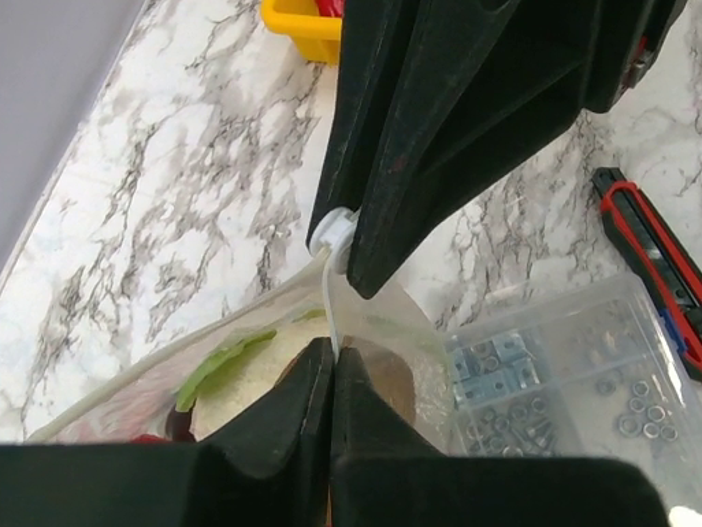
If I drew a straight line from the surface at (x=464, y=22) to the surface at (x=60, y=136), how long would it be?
51.6 cm

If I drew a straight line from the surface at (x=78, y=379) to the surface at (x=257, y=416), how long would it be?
40.5 cm

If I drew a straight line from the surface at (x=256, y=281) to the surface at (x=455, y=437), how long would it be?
18.9 cm

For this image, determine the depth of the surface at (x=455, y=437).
34.5 cm

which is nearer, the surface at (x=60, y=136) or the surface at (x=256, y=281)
the surface at (x=256, y=281)

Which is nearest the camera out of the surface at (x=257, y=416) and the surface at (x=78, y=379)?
the surface at (x=257, y=416)

